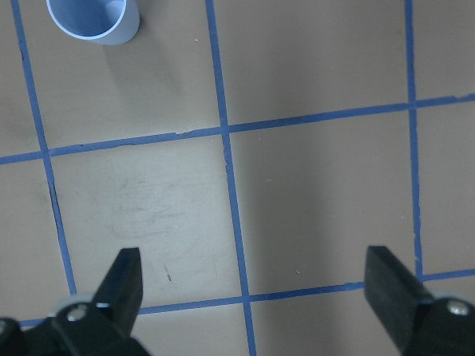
<question>What planar nudge makes the fingers point straight at the cup? Reply in plain English.</question>
<answer>In the plane perpendicular to the gripper's axis, the tool must move to align with the cup by 17.9 centimetres left and 16.3 centimetres up.</answer>
<question>How far forward of the tool tip is the cup, along the tool axis? Reply in plain English.</question>
<answer>The approach-axis offset between the TCP and the cup is 32.5 centimetres.</answer>
